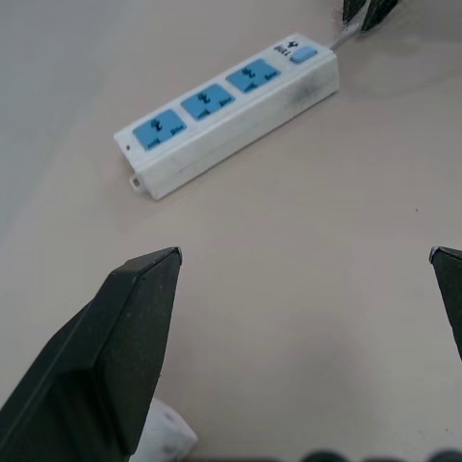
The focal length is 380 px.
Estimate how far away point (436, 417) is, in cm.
15.6
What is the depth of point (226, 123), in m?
0.265
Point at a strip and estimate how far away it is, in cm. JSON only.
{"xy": [226, 115], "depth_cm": 26.4}
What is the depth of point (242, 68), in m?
0.292
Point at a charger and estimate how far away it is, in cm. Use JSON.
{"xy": [168, 436], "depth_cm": 16.5}
